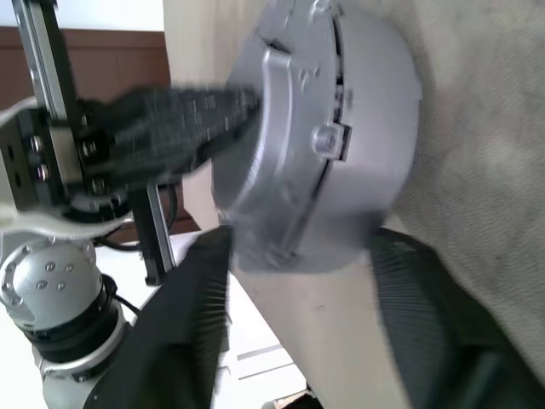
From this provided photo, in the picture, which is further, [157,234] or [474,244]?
[157,234]

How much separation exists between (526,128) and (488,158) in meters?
0.010

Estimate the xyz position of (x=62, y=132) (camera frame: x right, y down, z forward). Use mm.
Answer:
(-69, -24, 111)

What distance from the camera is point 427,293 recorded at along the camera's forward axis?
6.7cm

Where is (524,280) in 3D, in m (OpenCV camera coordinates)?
(0.058, 0.018, 0.075)

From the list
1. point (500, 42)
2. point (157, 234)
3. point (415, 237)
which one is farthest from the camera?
point (157, 234)

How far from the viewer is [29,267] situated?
0.191 metres

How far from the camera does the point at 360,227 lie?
0.308ft

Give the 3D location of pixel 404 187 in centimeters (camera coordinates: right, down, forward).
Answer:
(4.2, -0.5, 10.1)

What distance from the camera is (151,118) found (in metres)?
0.102

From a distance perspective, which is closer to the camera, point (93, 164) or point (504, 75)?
point (504, 75)

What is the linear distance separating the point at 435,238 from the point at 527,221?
0.083ft

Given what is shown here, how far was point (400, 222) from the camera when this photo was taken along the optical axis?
10.5 cm

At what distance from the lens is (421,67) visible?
0.299ft

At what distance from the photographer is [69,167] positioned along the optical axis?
0.111 metres

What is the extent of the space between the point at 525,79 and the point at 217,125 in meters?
0.073

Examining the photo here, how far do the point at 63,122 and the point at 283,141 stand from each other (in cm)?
8.0

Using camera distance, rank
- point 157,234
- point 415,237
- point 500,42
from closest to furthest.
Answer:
point 500,42 < point 415,237 < point 157,234

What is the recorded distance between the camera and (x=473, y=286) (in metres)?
0.086

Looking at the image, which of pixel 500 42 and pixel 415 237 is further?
pixel 415 237

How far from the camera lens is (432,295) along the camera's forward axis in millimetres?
66

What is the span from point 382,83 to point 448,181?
32 mm
